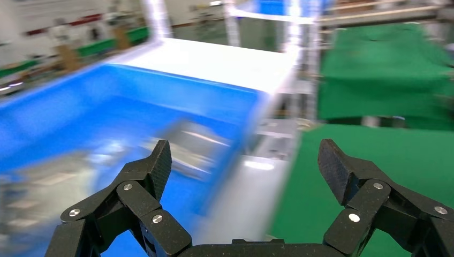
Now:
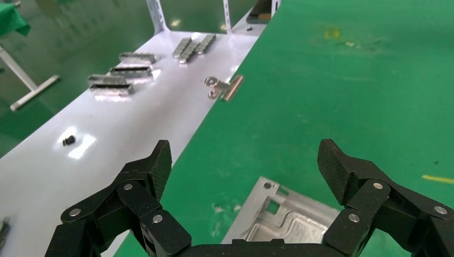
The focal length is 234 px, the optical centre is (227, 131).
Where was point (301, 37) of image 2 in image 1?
hidden
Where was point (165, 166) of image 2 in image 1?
on the gripper
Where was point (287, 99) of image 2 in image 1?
out of view
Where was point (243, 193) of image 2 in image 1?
out of view
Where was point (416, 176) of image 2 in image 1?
out of view
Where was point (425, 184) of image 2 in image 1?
out of view
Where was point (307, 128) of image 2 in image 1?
out of view
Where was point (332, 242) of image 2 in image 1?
on the gripper
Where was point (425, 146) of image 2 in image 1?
out of view
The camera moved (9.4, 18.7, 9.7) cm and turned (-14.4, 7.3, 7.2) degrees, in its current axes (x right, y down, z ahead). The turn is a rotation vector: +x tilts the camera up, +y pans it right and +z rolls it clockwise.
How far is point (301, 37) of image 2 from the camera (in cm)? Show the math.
Match in image 1: hidden, so can't triangulate
Depth by eye ≈ 47.0 cm
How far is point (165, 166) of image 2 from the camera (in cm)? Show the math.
Match in image 1: it moves with the camera, so can't triangulate
Depth by eye ≈ 14.2 cm
